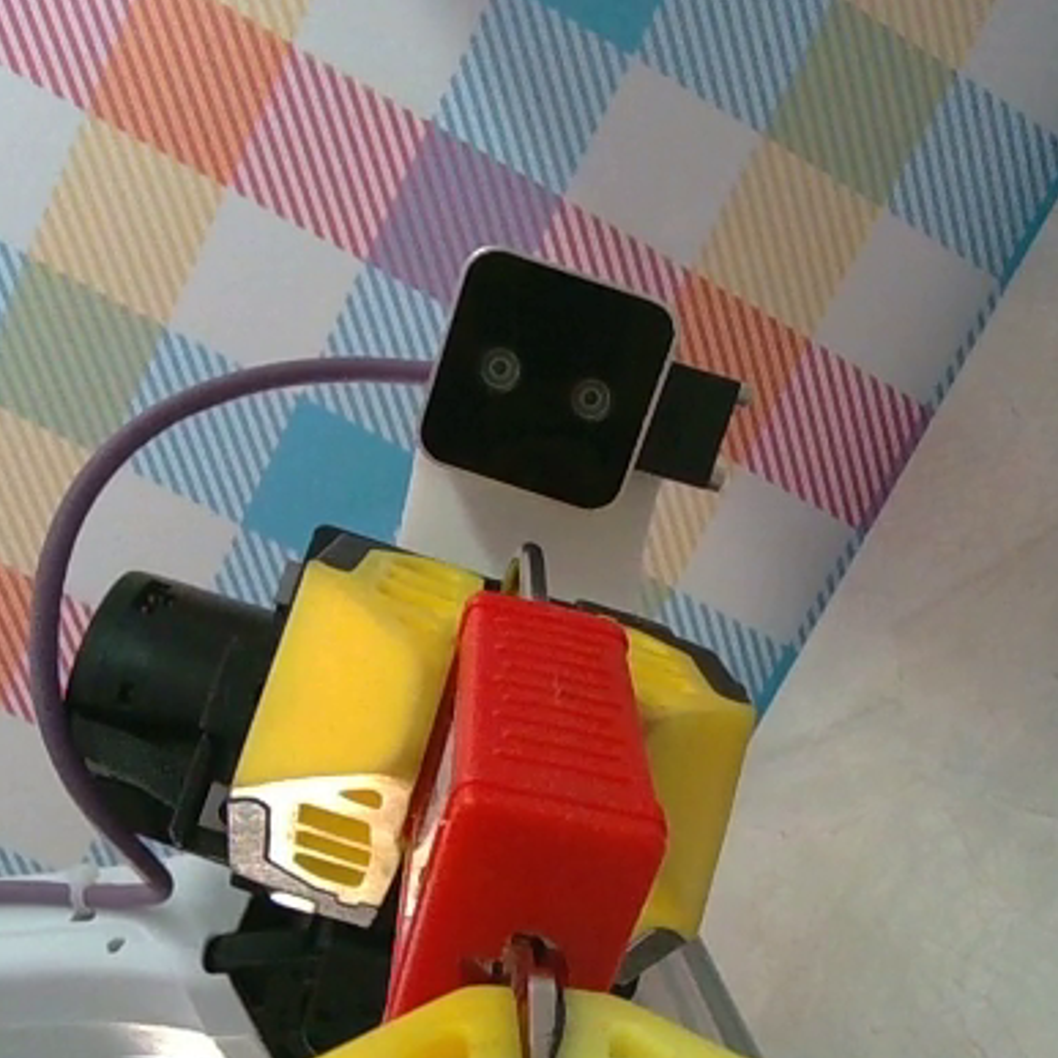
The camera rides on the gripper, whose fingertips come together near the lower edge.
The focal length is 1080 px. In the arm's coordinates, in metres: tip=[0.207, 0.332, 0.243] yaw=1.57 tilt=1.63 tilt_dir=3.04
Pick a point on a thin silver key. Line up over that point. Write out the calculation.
Thin silver key: pixel (529, 1004)
Going straight down, the gripper lands: right of the picture
Error right in the picture ≈ 0.008 m, after correcting for the viewing angle (in raw pixels, the point is left of the landing spot)
Error up in the picture ≈ -0.004 m
Picture right, in the arm's axes = (cos(yaw), sin(yaw)) = (cos(1.57), sin(1.57)) = (0.001, 1.000)
Picture up, in the arm's axes = (-sin(yaw), cos(yaw)) = (-1.000, 0.001)
Move = error right × picture right + error up × picture up = 0.008 × (0.001, 1.000) + (-0.004) × (-1.000, 0.001) = (0.004, 0.008) m
Goal = tip + move = (0.207, 0.332) + (0.004, 0.008) = (0.211, 0.340) m
Distance to move = √(0.004² + 0.008²) = 0.009 m
Lined up before moving (within 0.02 m)? 0.009 < 0.02, so yes
